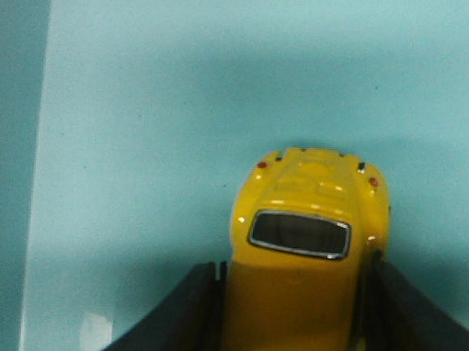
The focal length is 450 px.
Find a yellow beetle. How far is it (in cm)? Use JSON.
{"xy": [310, 218], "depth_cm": 11.6}
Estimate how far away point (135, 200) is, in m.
0.17
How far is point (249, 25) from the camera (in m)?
0.17
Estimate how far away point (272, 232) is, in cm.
11.5
